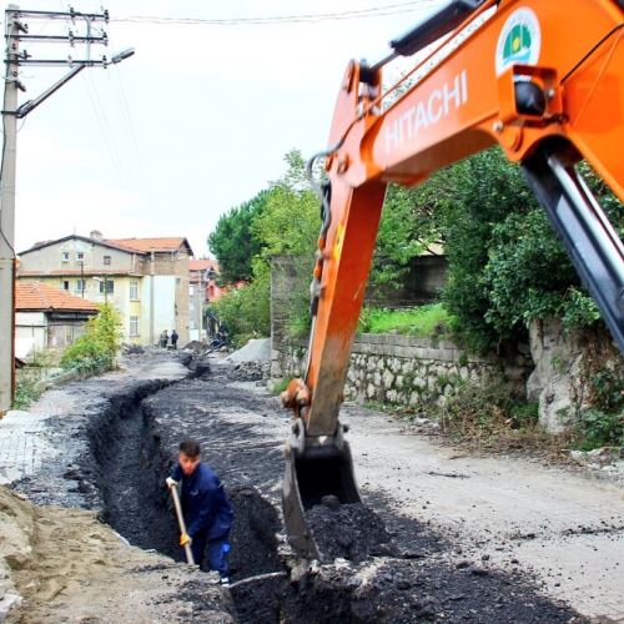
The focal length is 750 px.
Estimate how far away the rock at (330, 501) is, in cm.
510.5
